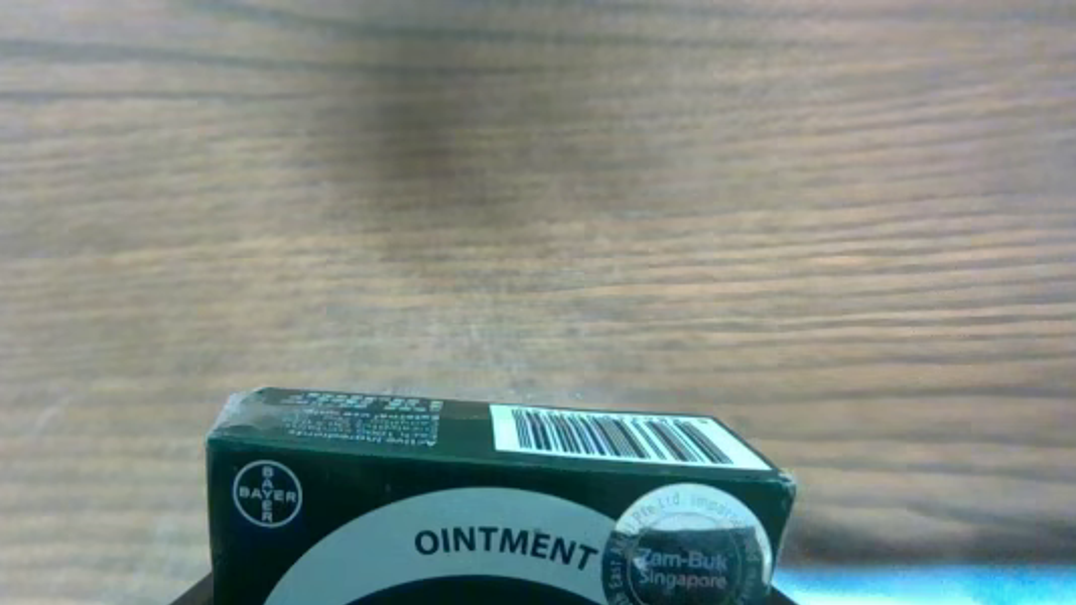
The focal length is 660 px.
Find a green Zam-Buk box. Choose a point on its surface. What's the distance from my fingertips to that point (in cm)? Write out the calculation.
Where the fingertips would meet: pixel (455, 597), depth ≈ 9.5 cm
Green Zam-Buk box: pixel (492, 563), depth ≈ 6.6 cm
Forward = object depth − fingertip depth = 6.6 − 9.5 = -2.9 cm
Right of the fingertips ≈ 0.4 cm
Down from the fingertips ≈ -1.4 cm
Straight-line distance = √(forward² + right² + down²) = √((-2.9)² + 0.4² + (-1.4)²) = 3.2 cm
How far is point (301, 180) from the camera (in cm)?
24.2
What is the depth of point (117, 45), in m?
0.240
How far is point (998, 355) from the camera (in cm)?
24.2
